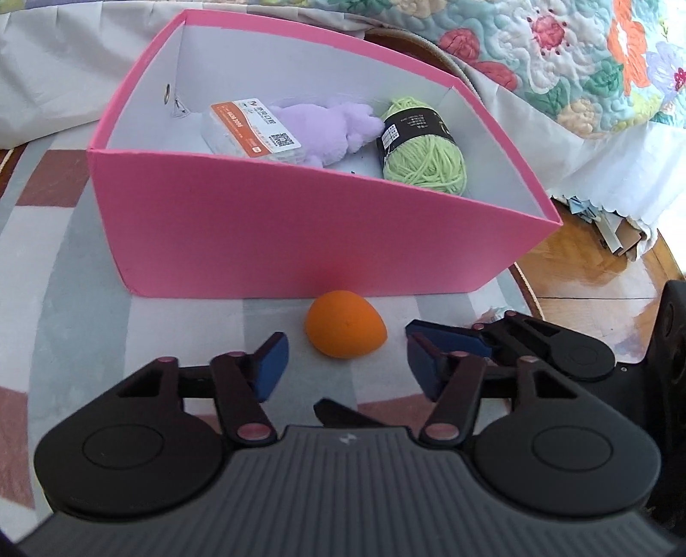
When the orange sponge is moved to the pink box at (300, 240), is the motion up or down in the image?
Up
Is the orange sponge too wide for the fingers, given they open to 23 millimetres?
Yes
